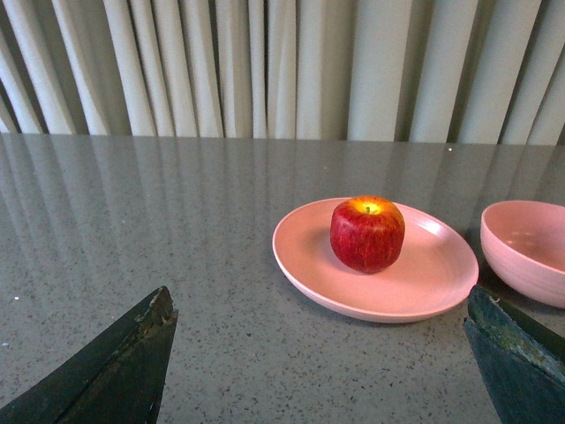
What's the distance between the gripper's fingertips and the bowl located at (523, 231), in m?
roughly 0.368 m
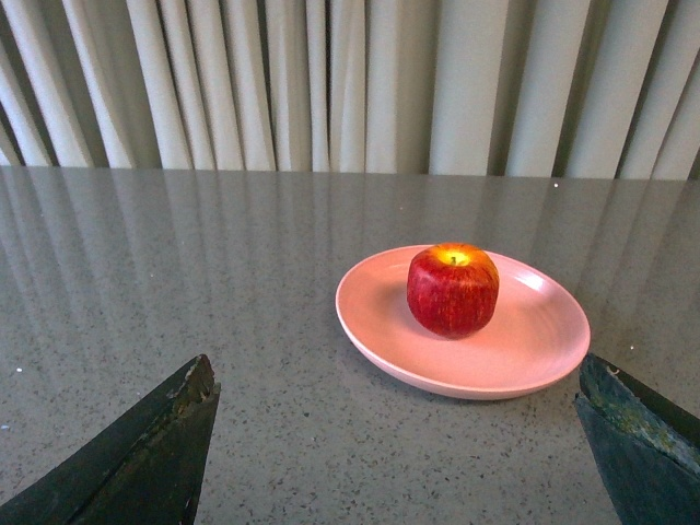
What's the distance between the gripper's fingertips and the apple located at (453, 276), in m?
roughly 0.214 m
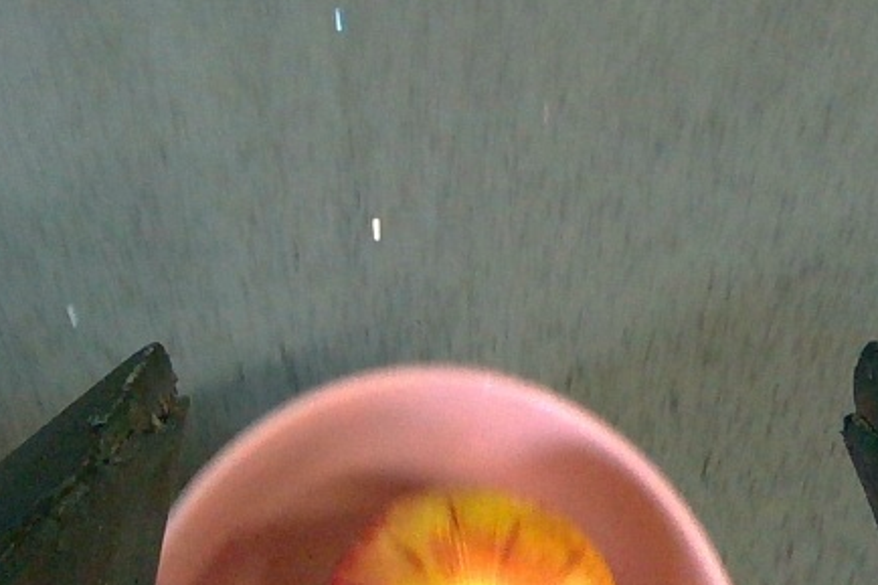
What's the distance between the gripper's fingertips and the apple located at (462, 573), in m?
roughly 0.080 m
